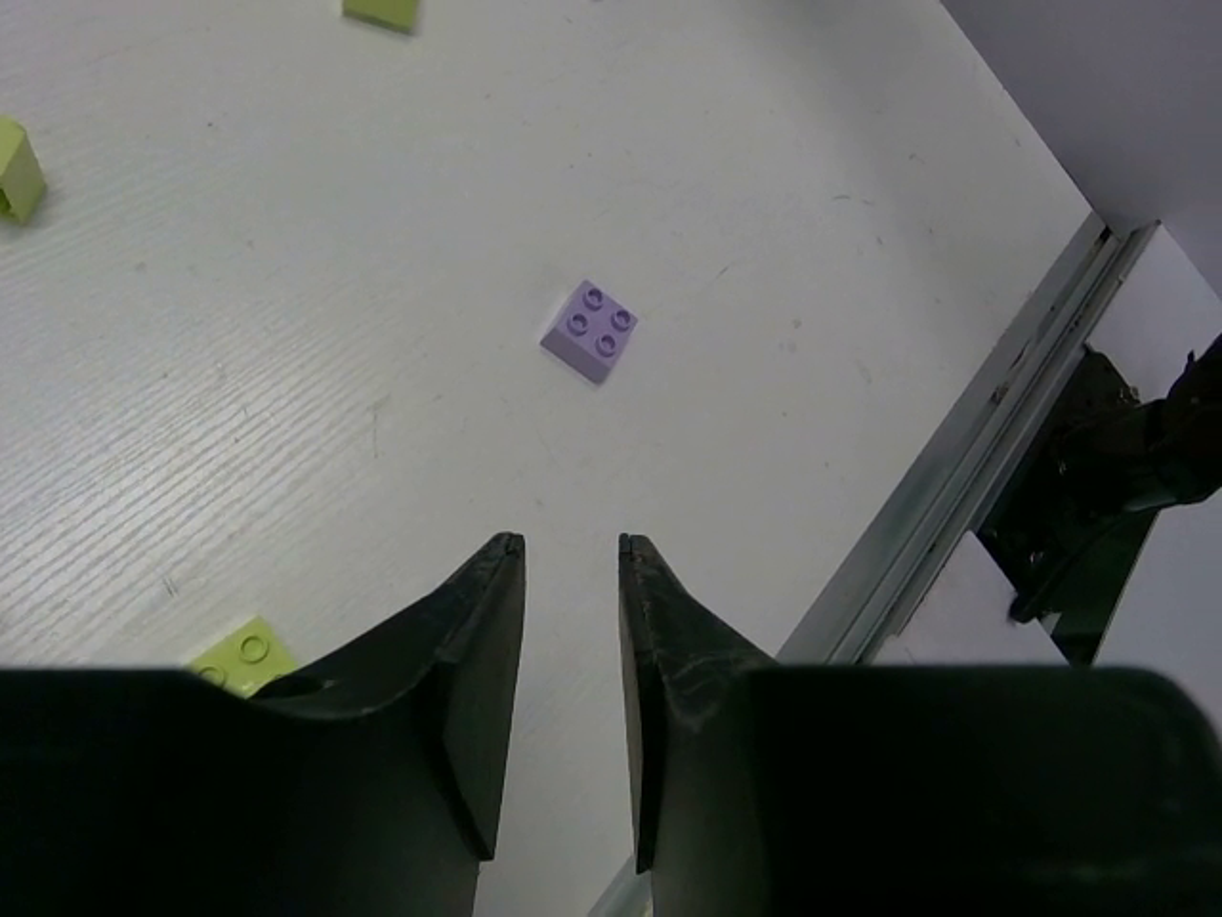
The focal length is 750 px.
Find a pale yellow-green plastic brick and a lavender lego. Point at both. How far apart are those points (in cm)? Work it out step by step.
Pale yellow-green plastic brick: pixel (252, 658), depth ≈ 24.9 cm
Lavender lego: pixel (592, 329), depth ≈ 34.1 cm
Difference across the image ≈ 16.9 cm
Depth difference = 34.1 − 24.9 = 9.2 cm
Straight-line distance = √(difference across the image² + depth difference²) = √(16.9² + 9.2²) = 19.2 cm
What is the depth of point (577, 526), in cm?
33.6
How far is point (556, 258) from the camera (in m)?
0.364
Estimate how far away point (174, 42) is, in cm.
30.9
